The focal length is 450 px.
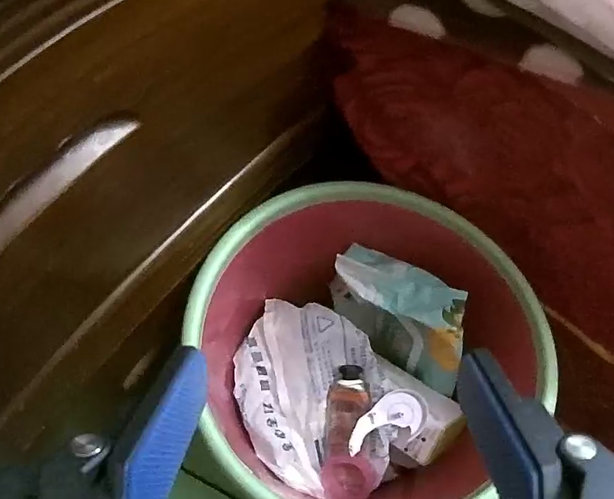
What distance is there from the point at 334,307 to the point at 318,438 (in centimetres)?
11.6

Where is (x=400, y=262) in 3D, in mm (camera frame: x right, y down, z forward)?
(75, 10, 357)

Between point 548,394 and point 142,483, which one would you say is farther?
point 548,394

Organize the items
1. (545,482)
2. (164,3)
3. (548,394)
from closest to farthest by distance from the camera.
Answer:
(545,482) → (164,3) → (548,394)

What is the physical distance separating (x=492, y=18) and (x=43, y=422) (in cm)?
35.5

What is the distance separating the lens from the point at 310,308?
38.0 cm

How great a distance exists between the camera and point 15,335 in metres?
0.183

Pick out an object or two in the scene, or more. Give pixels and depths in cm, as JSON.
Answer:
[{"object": "small tube", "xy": [346, 401], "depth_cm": 34.6}, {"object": "teal packet", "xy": [401, 309], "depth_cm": 33.5}, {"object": "crumpled white wrapper", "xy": [290, 368], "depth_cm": 36.0}, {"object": "green-rimmed bin", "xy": [541, 323], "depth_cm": 28.2}, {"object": "red bedspread", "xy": [570, 176], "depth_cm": 24.3}]

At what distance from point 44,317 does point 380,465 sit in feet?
0.895

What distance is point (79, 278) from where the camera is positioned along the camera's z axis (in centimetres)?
20.7

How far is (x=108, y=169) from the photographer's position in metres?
0.183

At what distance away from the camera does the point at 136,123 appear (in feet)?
0.595

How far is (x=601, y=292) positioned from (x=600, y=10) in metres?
0.232

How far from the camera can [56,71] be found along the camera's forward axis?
0.423ft

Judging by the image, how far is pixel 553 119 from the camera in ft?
0.732

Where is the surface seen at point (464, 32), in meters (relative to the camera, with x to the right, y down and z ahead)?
(0.087, -0.121, 0.219)

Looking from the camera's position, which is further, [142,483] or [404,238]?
[404,238]

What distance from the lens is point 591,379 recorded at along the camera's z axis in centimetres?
36.6
